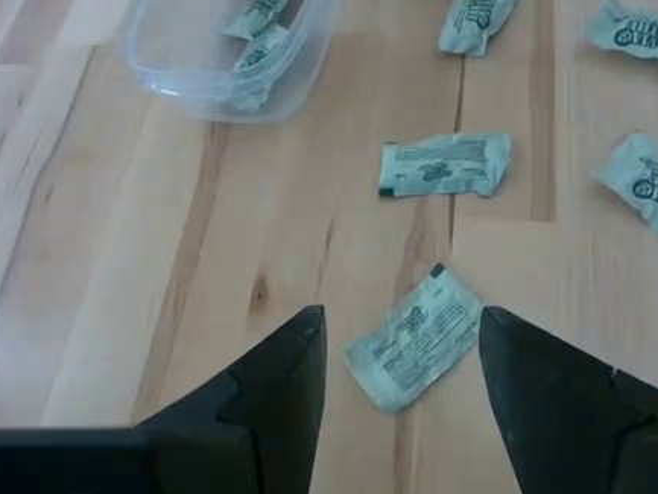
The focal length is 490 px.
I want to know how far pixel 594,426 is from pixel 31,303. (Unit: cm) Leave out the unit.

26.7

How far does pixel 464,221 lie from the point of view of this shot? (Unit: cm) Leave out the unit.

21.6

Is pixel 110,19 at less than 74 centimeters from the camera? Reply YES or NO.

YES.

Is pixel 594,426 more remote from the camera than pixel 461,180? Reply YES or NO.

NO.

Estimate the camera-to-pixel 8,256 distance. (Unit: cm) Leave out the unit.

27.0

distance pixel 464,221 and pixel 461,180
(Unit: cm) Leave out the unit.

1.9

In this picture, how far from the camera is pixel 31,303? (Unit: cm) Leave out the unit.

25.6

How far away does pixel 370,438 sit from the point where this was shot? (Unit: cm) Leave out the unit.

19.3

